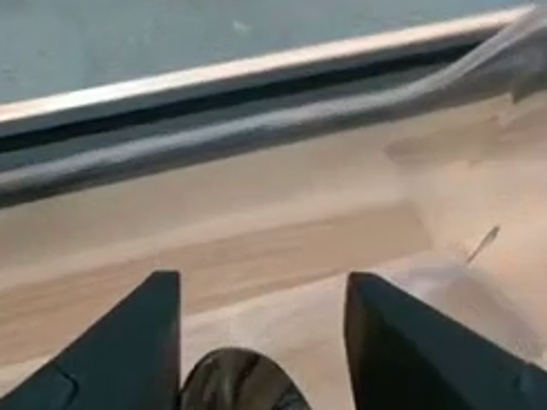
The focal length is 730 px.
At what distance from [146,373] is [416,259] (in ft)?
0.609

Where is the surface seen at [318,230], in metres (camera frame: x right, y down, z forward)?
(0.014, 0.008, 0.247)

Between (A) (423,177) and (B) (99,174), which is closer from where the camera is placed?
(B) (99,174)

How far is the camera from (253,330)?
224 millimetres

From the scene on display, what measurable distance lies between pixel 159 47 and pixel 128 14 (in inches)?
4.11

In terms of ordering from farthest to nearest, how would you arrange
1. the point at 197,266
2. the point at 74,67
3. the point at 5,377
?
the point at 74,67
the point at 197,266
the point at 5,377

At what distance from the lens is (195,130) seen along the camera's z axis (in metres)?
0.245

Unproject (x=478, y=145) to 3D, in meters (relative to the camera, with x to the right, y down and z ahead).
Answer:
(0.076, -0.022, 0.277)

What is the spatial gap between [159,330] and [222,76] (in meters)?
0.184

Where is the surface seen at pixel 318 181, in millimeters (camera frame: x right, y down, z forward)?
(15, -8, 257)

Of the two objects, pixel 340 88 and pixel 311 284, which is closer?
pixel 311 284

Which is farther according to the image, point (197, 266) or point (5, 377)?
point (197, 266)

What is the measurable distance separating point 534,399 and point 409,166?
0.201 meters

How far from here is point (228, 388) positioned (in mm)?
110

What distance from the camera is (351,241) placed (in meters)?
0.247

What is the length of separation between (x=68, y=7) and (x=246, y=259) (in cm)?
126.5

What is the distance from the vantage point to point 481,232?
25.7 centimetres

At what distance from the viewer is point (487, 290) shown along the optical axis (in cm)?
24.6

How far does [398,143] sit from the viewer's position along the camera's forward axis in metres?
0.272

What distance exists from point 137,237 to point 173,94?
0.169 ft

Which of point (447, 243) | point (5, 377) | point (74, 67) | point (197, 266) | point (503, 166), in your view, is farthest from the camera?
point (74, 67)

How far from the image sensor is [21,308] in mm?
214

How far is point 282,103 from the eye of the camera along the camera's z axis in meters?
0.257
